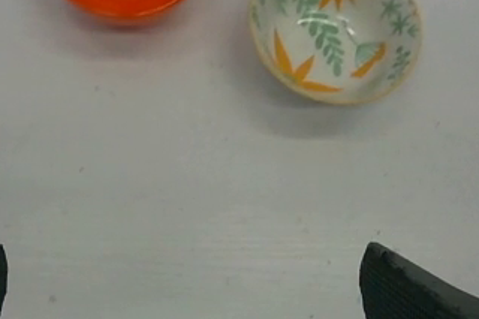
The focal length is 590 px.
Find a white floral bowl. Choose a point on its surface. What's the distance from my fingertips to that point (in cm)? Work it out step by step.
Where the fingertips would meet: at (176, 288), depth ≈ 14.8 cm
White floral bowl: at (334, 24), depth ≈ 44.6 cm
Ahead = object depth - fingertip depth = 44.6 - 14.8 = 29.8 cm
Right of the fingertips ≈ 10.5 cm
Down from the fingertips ≈ -15.2 cm
Total distance = √(ahead² + right² + down²) = √(29.8² + 10.5² + (-15.2)²) = 35.1 cm
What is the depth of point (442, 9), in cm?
46.9
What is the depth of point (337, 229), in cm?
41.6
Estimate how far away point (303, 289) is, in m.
0.403
